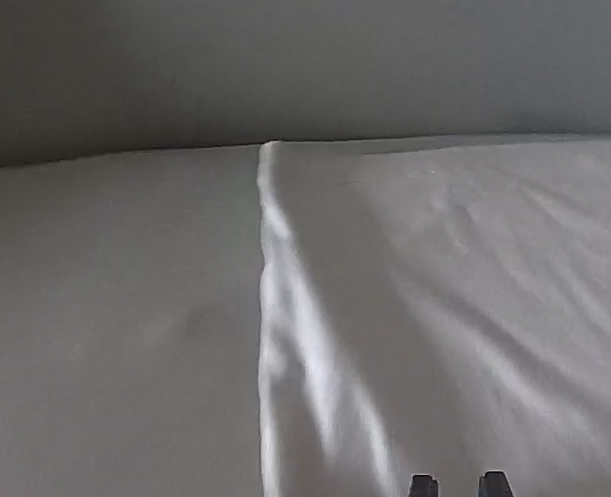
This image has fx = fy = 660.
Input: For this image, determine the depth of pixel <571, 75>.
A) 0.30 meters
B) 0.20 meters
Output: A
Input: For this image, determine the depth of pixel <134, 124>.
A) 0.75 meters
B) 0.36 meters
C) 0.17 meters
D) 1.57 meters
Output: B
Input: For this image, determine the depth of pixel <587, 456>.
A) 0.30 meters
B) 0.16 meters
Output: B
